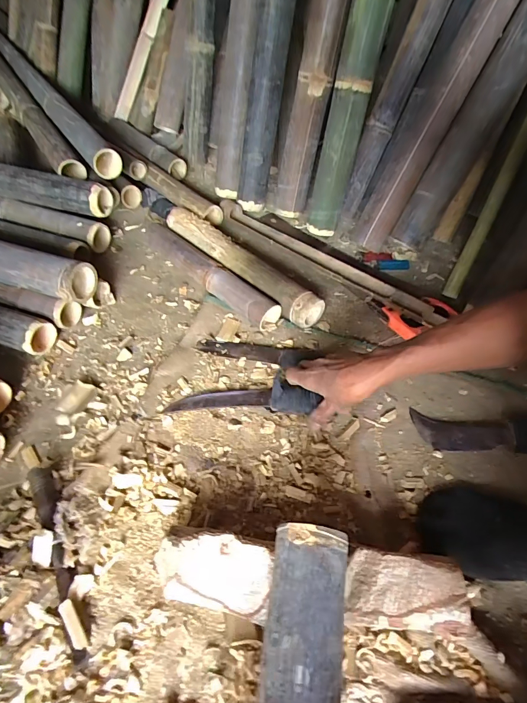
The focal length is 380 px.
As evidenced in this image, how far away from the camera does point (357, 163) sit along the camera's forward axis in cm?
81.5

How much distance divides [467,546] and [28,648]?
1.633 feet

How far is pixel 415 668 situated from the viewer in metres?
0.40

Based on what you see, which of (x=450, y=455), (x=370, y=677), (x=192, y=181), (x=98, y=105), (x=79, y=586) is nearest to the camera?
(x=370, y=677)

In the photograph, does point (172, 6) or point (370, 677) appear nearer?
point (370, 677)

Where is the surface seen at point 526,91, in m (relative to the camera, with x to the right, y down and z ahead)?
(0.473, -0.467, 0.675)

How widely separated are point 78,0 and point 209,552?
1.45m

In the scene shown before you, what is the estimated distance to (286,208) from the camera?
0.89 m

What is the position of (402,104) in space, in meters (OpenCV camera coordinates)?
(0.284, -0.507, 0.769)

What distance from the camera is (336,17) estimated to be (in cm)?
66.8

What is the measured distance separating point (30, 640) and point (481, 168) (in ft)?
3.38

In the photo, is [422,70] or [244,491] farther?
[422,70]

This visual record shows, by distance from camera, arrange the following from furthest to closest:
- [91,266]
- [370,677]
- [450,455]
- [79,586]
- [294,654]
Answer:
[91,266]
[450,455]
[79,586]
[370,677]
[294,654]

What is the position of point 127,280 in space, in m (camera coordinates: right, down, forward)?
(-0.285, -0.149, 0.790)

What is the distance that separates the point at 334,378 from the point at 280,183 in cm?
53.9

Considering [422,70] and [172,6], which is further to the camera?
[172,6]

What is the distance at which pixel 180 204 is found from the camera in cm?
87.0

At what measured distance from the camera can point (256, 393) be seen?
1.979ft

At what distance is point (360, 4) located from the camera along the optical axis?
2.067 ft

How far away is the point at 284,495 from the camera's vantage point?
0.51 m

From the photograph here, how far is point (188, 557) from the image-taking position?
415 millimetres

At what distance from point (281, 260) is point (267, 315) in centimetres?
18.4

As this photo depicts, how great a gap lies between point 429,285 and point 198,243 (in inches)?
18.95
